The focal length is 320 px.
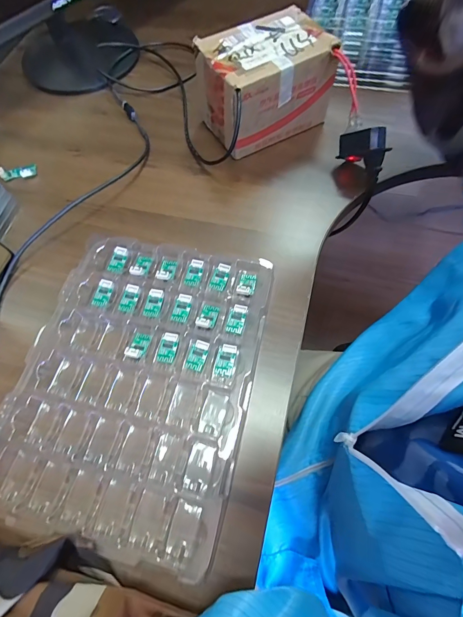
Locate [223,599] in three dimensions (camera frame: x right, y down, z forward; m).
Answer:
(-0.005, 0.171, 0.183)

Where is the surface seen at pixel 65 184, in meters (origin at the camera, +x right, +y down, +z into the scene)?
(-0.224, -0.166, 0.436)

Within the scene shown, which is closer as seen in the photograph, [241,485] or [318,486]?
[241,485]

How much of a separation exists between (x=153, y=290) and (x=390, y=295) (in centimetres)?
108.5

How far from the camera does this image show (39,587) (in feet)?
0.632

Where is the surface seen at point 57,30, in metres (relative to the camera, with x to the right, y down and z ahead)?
(-0.291, -0.463, 0.547)

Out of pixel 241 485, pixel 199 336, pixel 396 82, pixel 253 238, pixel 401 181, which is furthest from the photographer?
pixel 396 82

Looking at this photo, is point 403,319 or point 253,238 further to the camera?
point 253,238

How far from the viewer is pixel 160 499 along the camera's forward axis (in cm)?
26.4

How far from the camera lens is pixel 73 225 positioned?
0.395 meters

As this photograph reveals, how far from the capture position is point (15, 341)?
13.02 inches

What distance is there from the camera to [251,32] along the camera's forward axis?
39.5 centimetres

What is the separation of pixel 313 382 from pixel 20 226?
17.79 inches

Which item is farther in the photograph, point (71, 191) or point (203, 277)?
point (71, 191)

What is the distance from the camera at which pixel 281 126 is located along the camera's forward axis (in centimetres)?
42.8

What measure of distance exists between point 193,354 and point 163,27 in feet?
2.051

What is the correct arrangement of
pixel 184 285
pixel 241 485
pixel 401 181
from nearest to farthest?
pixel 241 485, pixel 184 285, pixel 401 181

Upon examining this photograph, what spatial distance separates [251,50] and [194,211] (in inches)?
7.43

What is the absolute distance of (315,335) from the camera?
1144 millimetres

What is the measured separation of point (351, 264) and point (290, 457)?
100.6 cm

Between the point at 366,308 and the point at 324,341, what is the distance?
190 millimetres

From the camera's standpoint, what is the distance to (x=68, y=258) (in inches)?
14.81

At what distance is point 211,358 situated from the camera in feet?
0.971
